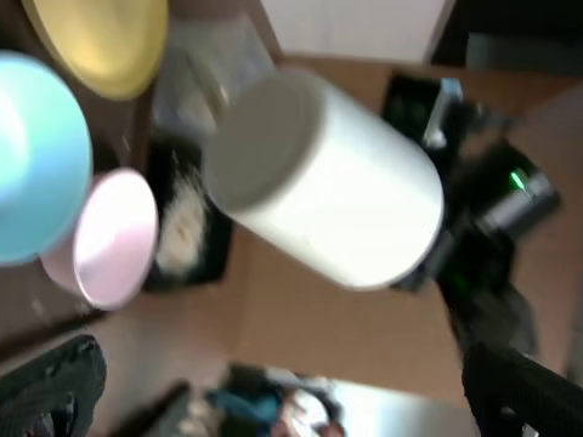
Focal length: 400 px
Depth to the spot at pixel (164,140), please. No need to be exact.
It's 48 centimetres away.
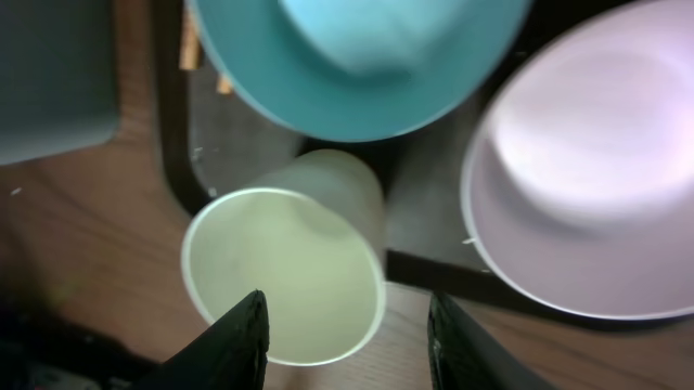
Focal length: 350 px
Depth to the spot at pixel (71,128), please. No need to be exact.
It's 19 centimetres away.
